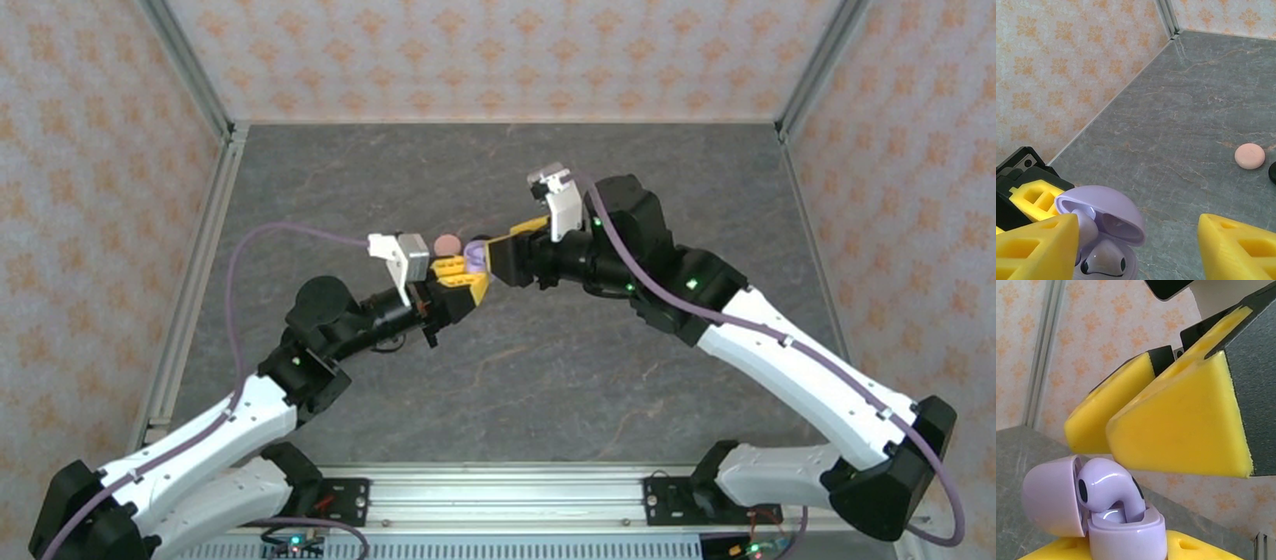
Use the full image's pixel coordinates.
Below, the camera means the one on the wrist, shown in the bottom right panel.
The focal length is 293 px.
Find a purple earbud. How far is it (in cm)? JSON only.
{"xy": [1112, 489], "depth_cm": 7.6}
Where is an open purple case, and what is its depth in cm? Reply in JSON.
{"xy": [1128, 557], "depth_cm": 7.1}
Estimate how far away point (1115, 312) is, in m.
0.747
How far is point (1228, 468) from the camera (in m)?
0.078
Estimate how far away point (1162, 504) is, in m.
0.703
